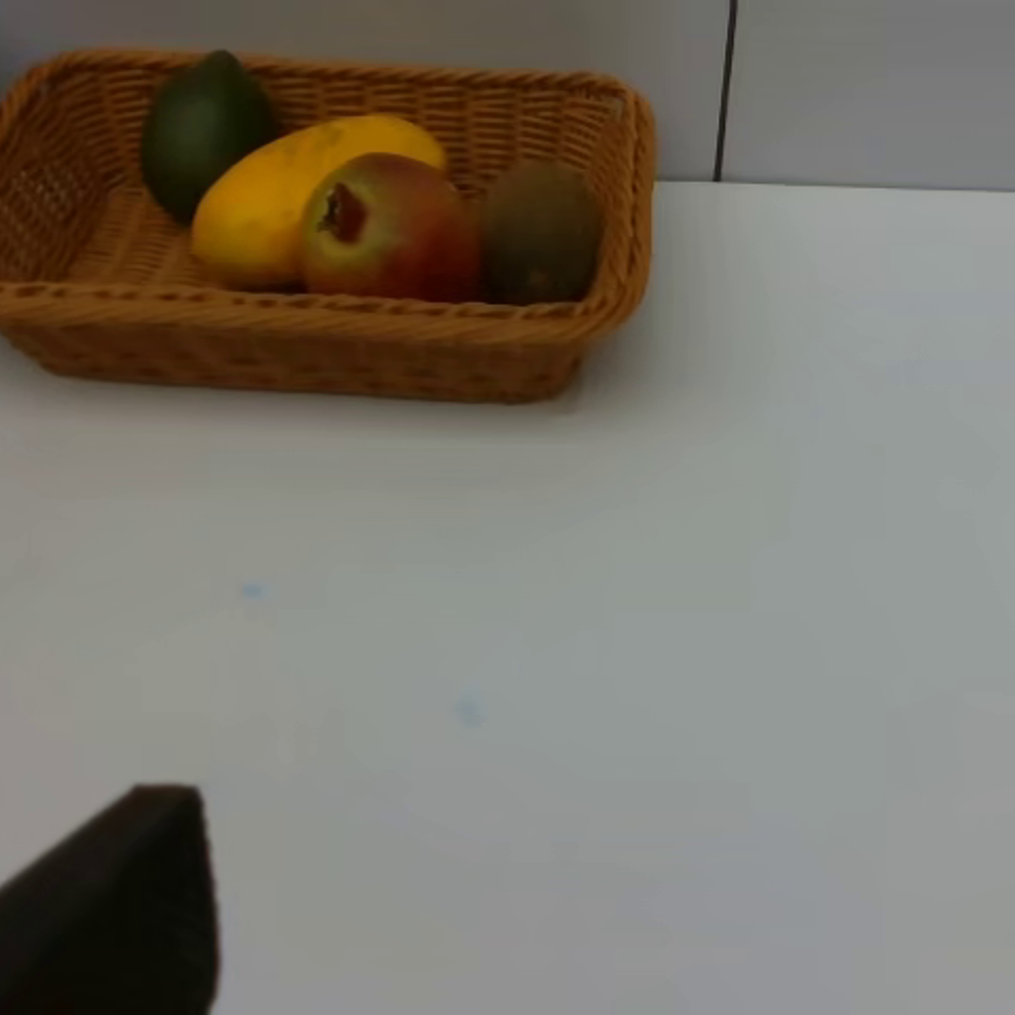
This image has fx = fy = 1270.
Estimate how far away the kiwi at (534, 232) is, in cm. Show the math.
Actual size: about 5.3 cm
Endpoints: (483, 232), (601, 232)
Apparent size = 601 - 483 = 118 px
Distance from the camera = focal length * actual size / apparent size = 1270 * 5.3 / 118 = 57.0 cm
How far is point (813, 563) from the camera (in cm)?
50.0
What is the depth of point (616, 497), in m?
0.522
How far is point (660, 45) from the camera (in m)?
0.628
